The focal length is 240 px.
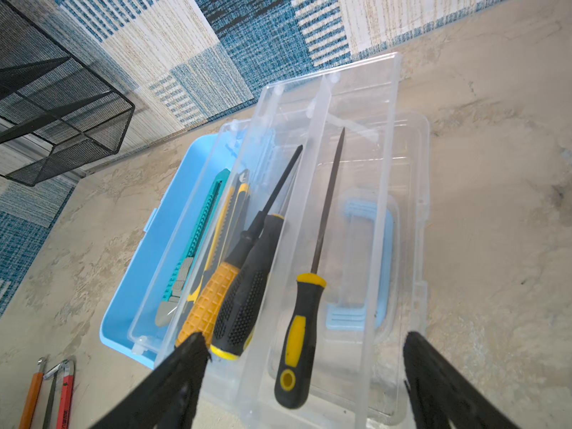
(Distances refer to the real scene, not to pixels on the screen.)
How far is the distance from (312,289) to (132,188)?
0.57 m

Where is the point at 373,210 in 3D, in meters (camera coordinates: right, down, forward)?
(0.100, -0.004, 0.267)

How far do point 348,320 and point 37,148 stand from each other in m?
0.89

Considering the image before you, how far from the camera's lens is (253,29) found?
1.366ft

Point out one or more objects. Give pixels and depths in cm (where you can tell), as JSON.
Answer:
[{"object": "teal utility knife", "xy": [195, 241]}, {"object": "orange-handled screwdriver", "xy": [211, 309], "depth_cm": 15.3}, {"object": "thin black-and-yellow-handled screwdriver", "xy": [301, 334], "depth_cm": 12.6}, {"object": "clear divided tray", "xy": [362, 149]}]

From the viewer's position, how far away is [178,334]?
153mm

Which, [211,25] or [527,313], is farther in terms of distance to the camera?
[211,25]

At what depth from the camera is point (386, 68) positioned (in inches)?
7.08

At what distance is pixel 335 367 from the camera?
21.9 cm

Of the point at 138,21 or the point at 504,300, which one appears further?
the point at 138,21

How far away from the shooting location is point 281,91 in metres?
0.23

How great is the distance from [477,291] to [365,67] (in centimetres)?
19.7

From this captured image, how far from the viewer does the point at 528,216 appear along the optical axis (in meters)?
0.20

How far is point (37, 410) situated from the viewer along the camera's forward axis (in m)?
0.38

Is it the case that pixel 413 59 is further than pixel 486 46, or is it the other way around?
pixel 413 59

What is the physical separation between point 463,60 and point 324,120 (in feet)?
0.84

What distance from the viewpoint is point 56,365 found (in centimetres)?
39.8

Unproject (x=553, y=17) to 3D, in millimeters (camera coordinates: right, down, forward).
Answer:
(325, -224, 266)
